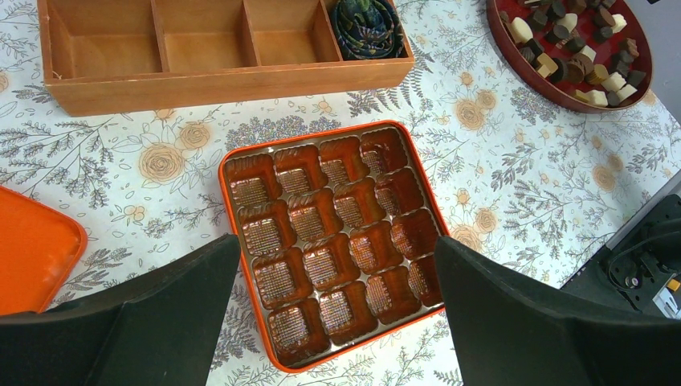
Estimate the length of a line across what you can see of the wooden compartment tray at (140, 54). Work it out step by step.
Physical size ≈ 34.1 cm
Edges: (43, 57), (413, 57)
Size in pixels = 413 - 43 = 370 px
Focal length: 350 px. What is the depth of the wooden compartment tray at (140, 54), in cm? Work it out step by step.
Depth = focal length · physical size / size in pixels = 350 · 34.1 / 370 = 32.3 cm
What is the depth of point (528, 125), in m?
0.47
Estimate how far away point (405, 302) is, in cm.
29.7
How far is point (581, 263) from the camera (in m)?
0.42
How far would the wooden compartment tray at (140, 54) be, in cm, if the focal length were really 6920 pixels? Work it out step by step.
Depth = focal length · physical size / size in pixels = 6920 · 34.1 / 370 = 637.8 cm
